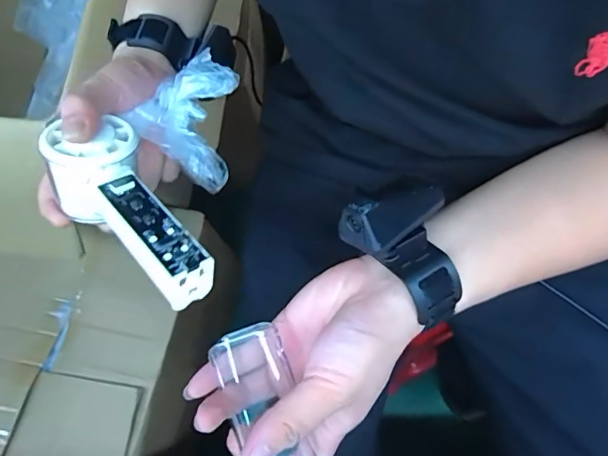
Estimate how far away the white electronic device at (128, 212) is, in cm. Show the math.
Endpoints: (59, 119), (179, 311)
Real size ≈ 15.0 cm
Apparent size = √((179 - 59)² + (311 - 119)²) = 226 px
Focal length ≈ 440 px
Depth = focal length · real size / apparent size = 440 · 15.0 / 226 = 29.2 cm
